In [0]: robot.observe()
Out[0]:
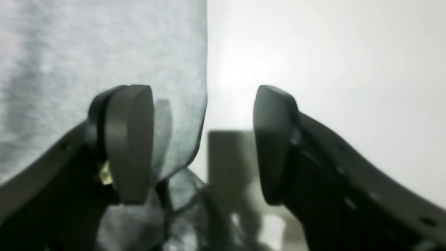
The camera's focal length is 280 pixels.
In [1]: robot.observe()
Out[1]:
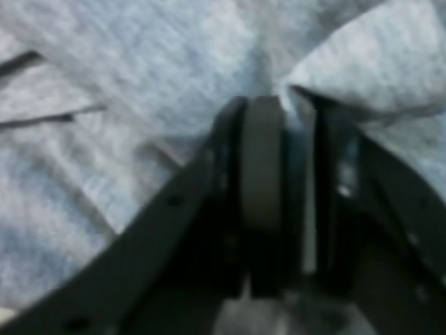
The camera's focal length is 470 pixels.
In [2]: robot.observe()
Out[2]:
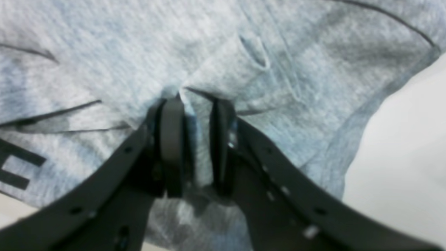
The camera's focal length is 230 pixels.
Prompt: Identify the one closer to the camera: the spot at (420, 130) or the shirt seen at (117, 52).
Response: The shirt seen at (117, 52).

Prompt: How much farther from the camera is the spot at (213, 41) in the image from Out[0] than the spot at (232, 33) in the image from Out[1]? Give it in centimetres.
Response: 2.7 cm.

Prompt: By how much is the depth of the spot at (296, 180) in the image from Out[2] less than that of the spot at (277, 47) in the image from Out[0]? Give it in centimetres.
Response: 7.6 cm.

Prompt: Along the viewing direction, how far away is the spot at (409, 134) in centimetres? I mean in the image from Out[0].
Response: About 13.7 cm.

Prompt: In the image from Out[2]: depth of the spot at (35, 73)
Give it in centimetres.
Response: About 11.0 cm.

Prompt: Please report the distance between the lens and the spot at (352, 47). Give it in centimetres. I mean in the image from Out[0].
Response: About 13.9 cm.

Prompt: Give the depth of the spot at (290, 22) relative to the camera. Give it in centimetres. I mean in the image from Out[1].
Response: About 11.6 cm.

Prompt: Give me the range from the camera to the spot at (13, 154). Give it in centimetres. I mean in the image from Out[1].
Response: About 13.4 cm.

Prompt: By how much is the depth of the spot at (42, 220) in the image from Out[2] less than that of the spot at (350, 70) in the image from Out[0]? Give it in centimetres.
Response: 9.0 cm.

